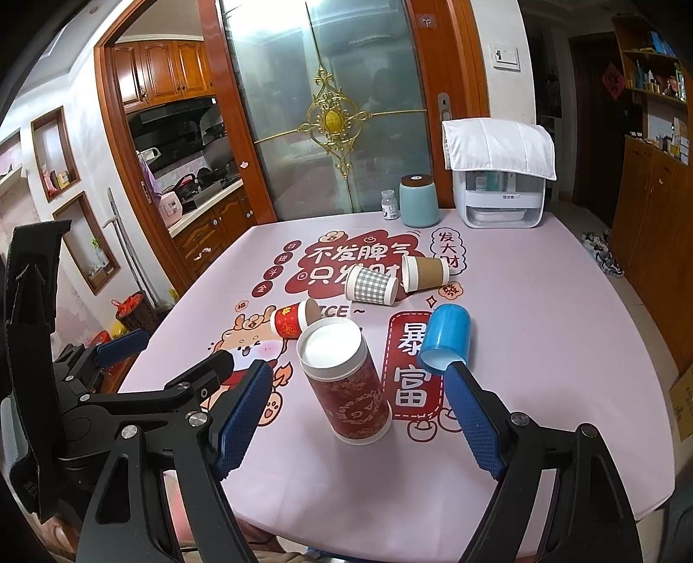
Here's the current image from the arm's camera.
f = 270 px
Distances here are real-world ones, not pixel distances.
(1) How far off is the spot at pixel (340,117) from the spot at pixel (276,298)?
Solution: That's roughly 604 millimeters.
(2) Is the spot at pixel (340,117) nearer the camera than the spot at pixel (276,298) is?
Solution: No.
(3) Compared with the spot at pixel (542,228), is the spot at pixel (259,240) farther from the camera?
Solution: Yes.
